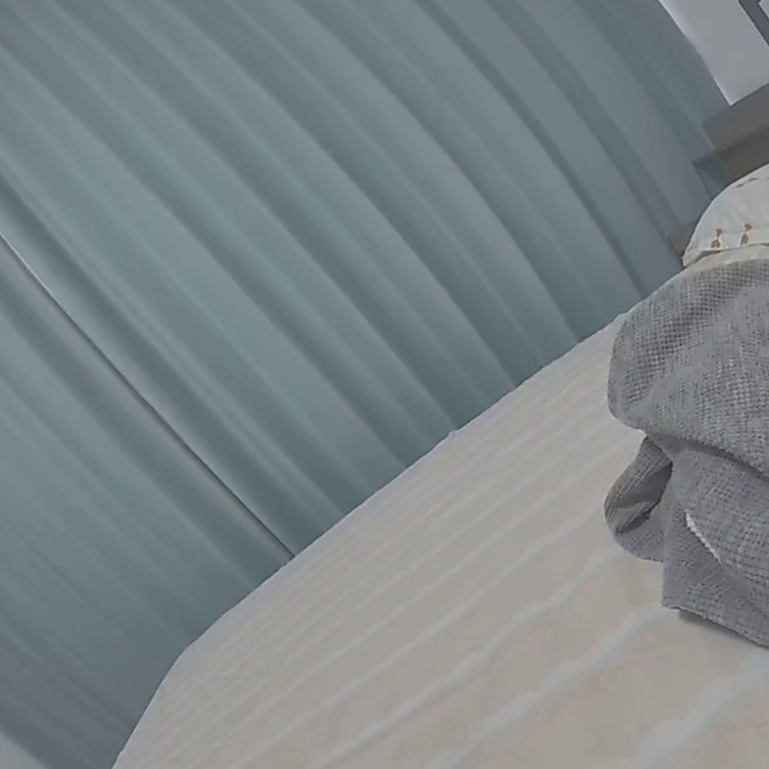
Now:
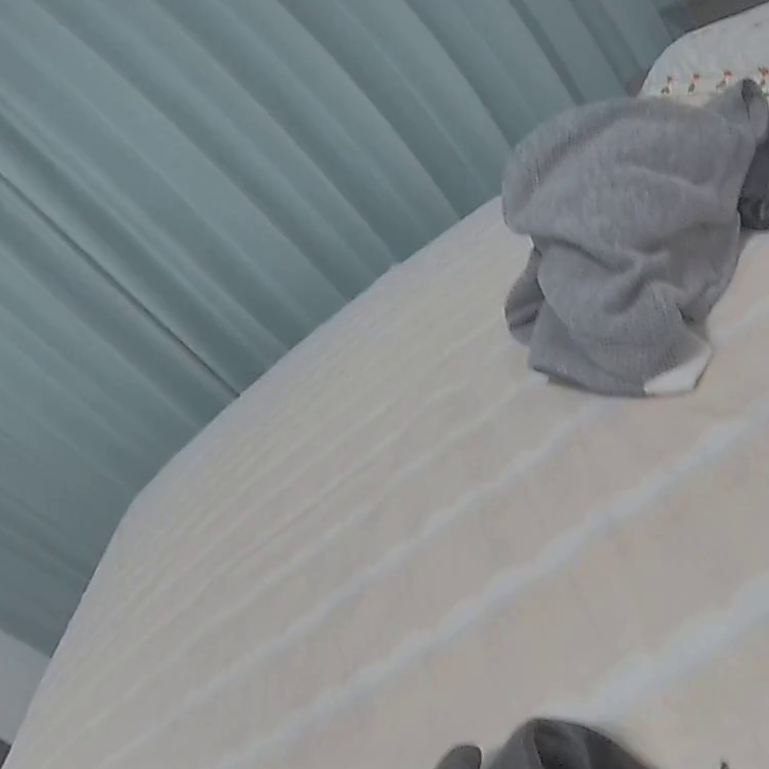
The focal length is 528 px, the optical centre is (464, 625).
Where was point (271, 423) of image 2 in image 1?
[327, 603]
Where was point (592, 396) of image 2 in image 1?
[755, 650]
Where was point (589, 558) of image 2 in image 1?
out of view
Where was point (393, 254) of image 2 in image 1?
[449, 418]
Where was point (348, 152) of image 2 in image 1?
[403, 316]
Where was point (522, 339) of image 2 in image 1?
[635, 550]
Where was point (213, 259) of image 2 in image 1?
[271, 419]
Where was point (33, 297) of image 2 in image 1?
[93, 442]
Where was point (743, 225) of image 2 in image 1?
out of view
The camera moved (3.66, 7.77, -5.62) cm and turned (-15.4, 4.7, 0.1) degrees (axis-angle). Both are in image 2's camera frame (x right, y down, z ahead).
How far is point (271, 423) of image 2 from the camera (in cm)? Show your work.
In image 1: (327, 603)
Lens distortion: too large to triangulate
Depth ≈ 70.8 cm
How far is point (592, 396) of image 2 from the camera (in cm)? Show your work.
In image 1: (755, 650)
Lens distortion: too large to triangulate
Depth ≈ 27.9 cm
